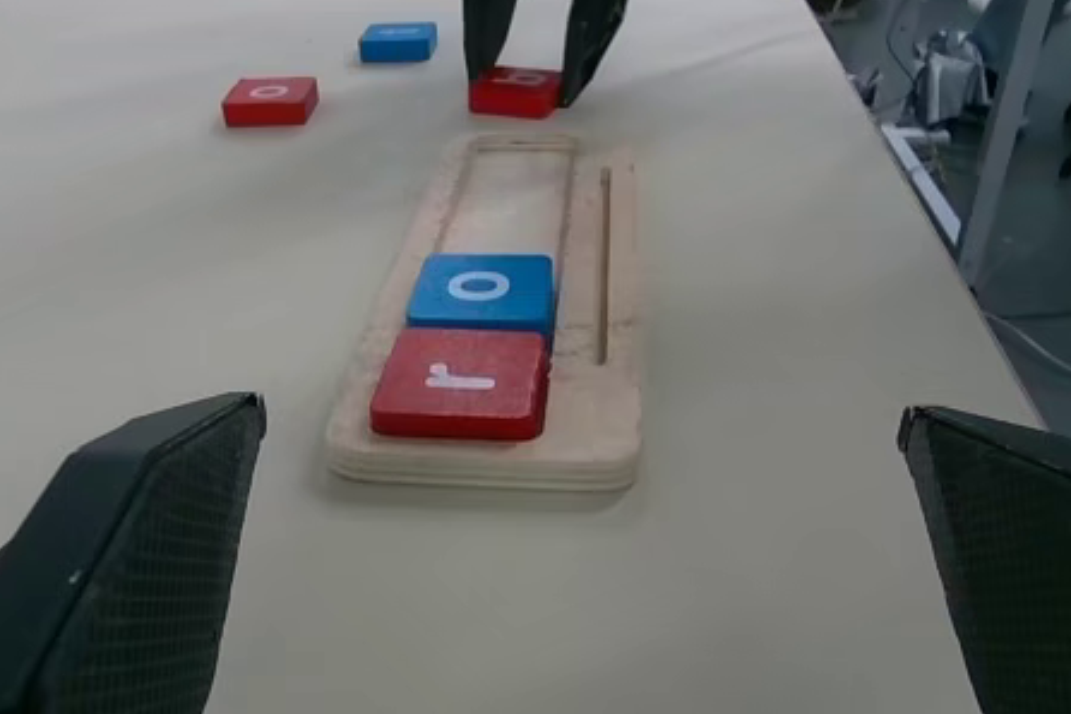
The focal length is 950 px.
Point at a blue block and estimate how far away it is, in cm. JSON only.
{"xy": [399, 44], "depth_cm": 40.5}
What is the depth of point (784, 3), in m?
0.473
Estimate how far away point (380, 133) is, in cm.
33.7
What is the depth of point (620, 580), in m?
0.160
